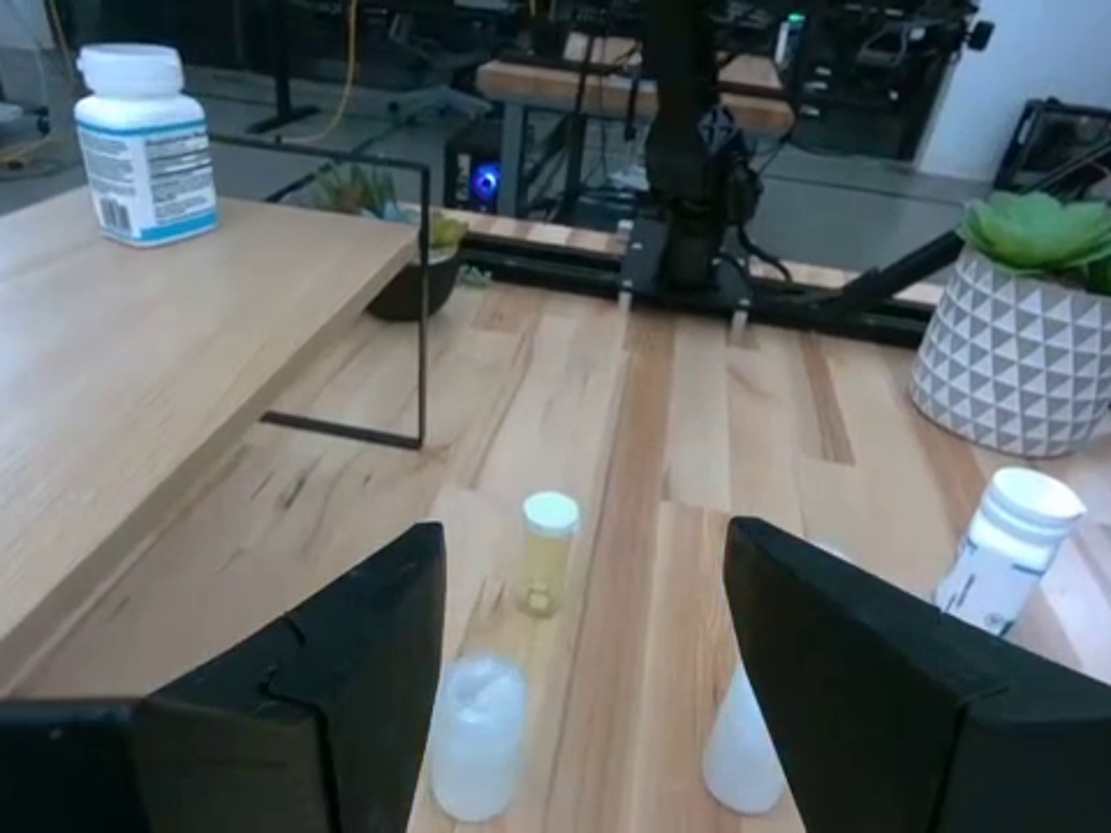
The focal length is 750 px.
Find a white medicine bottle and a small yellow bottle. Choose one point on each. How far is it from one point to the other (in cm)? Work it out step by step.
White medicine bottle: pixel (142, 123), depth ≈ 32.7 cm
Small yellow bottle: pixel (552, 512), depth ≈ 35.1 cm
Difference in the image plane ≈ 25.1 cm
Depth difference = 35.1 - 32.7 = 2.4 cm
Distance = √(difference in the image plane² + depth difference²) = √(25.1² + 2.4²) = 25.2 cm
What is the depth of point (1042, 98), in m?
4.406
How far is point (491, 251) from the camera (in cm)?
76.4
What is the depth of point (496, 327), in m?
0.655
